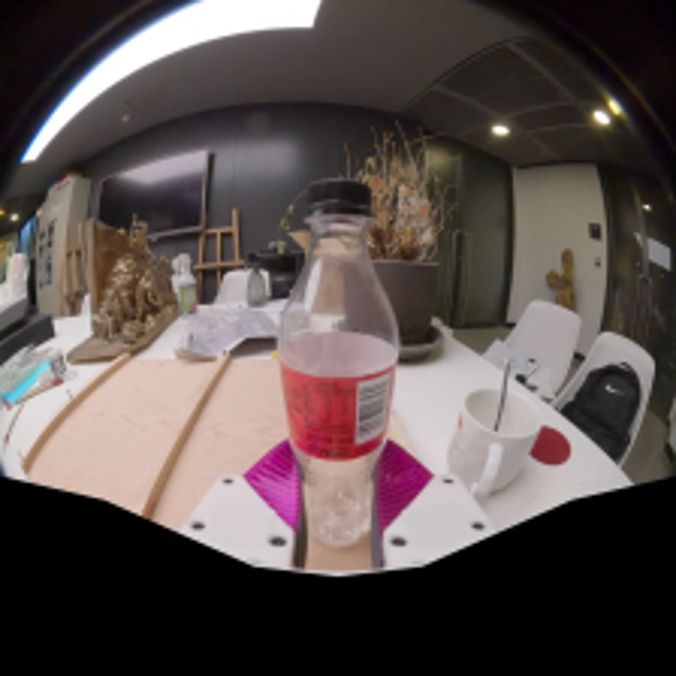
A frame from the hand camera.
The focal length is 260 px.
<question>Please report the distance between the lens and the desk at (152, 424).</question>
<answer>283 mm.</answer>
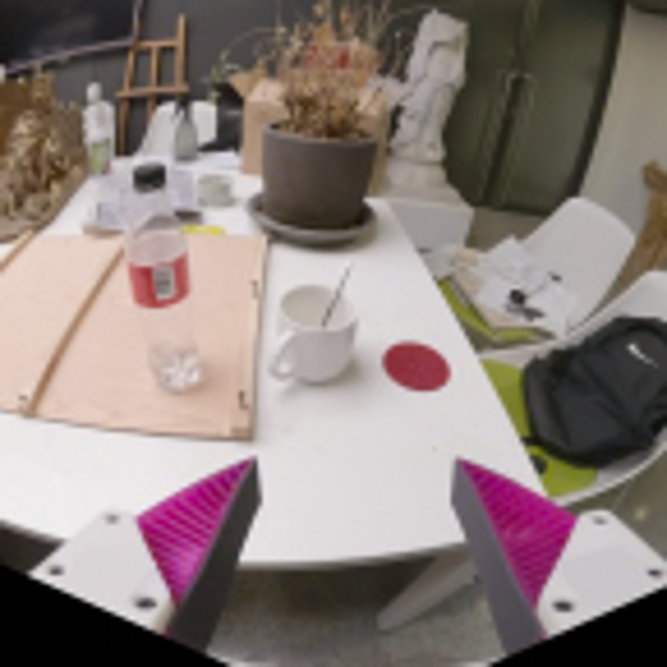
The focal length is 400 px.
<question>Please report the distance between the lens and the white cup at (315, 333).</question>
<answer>415 mm.</answer>
